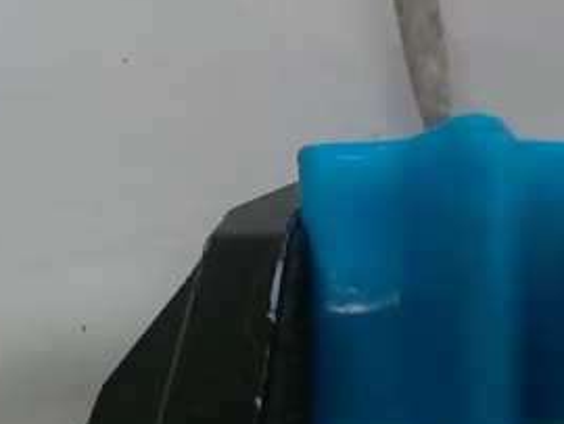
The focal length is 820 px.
Query: Can you tell if the spot at pixel (138, 239) is closer to the camera than the blue block near (460, 276)? Write 1 for yes and 0 for no.
Result: 0
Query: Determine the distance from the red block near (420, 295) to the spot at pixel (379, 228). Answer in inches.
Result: not in this picture
Query: What's the distance from my viewpoint to the spot at pixel (535, 42) in inches?
Result: about 4.1 in
